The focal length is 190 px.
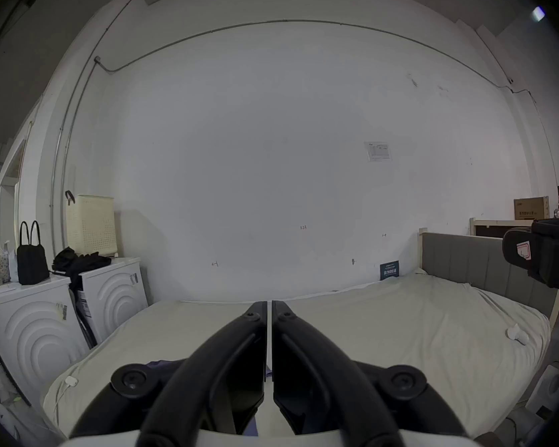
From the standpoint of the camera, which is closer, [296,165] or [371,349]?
[371,349]

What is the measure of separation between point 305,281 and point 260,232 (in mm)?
466

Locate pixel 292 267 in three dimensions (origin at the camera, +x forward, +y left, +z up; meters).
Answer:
(1.290, -0.090, -0.303)

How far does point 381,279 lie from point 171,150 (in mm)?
1942

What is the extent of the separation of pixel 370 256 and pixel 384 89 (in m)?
1.48

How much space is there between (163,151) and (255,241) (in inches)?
42.08

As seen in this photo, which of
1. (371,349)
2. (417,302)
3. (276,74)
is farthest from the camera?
(276,74)

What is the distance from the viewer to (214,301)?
3.929 ft

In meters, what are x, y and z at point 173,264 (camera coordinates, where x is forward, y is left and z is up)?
(1.297, 0.814, -0.325)

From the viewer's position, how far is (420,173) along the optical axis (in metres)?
1.28

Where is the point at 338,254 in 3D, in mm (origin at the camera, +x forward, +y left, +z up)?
(1291, -415, -217)

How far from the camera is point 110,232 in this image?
110.2cm

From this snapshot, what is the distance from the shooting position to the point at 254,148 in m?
1.29

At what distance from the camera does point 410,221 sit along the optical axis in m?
1.29

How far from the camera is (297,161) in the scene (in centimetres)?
128.5

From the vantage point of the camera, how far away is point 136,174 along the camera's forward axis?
4.249 feet

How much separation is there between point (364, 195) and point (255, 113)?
40.24 inches

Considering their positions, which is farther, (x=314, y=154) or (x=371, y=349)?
(x=314, y=154)

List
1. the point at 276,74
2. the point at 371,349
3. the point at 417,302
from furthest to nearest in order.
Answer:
the point at 276,74 → the point at 417,302 → the point at 371,349

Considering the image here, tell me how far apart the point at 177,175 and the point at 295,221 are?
962 millimetres

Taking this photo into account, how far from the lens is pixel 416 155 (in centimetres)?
128.2

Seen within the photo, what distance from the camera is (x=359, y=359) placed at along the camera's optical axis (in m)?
0.53
